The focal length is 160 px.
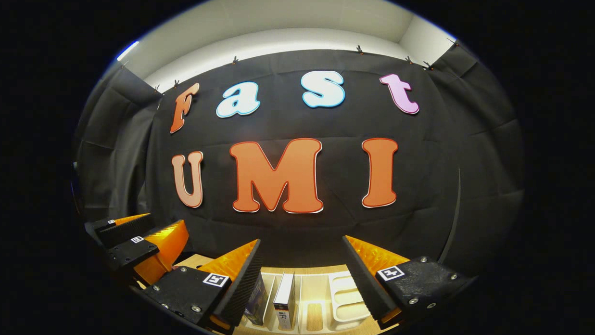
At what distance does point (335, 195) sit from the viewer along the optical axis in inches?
21.11

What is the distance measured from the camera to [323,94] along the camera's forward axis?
0.561m

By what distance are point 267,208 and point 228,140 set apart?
0.348 meters

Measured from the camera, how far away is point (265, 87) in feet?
1.957

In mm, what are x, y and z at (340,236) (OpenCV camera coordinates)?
(177, 313, 556)

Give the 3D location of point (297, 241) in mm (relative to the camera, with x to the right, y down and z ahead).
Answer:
(1, 346, 573)

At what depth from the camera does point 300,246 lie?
576 mm

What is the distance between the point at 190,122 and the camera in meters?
0.623

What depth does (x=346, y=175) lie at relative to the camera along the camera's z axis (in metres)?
0.529

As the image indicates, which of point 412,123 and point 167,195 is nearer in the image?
point 412,123

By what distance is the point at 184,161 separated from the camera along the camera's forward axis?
0.617m

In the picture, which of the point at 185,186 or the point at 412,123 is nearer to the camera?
the point at 412,123

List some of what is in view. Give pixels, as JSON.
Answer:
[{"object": "dark blue book", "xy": [257, 300]}]

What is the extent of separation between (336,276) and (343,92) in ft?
2.467

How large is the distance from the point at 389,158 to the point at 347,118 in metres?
0.235

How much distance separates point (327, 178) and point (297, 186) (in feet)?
0.360

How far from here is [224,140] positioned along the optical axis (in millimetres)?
592
